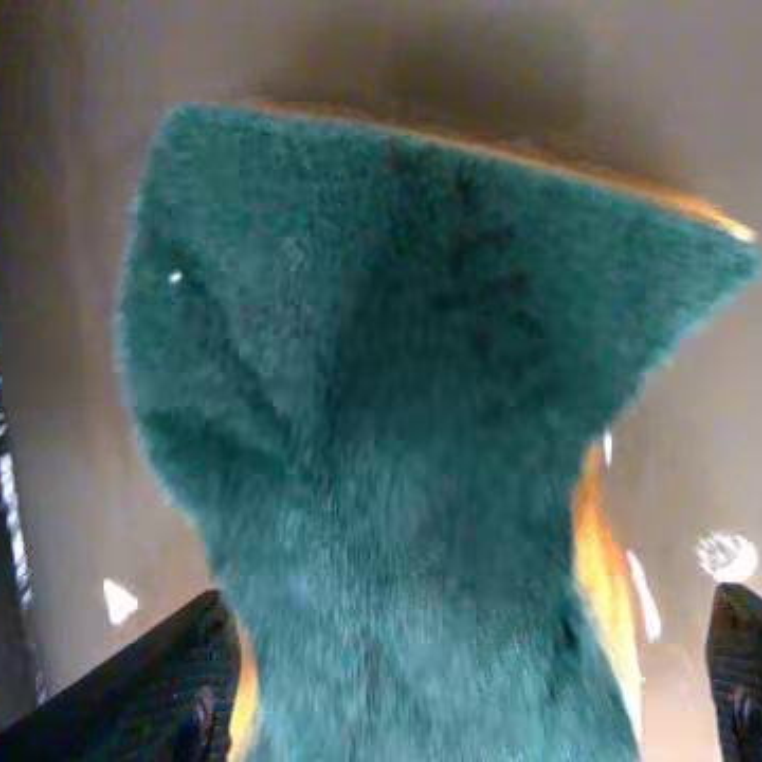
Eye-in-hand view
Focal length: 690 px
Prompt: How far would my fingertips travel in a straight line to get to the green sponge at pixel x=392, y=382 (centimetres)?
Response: roughly 3.7 centimetres

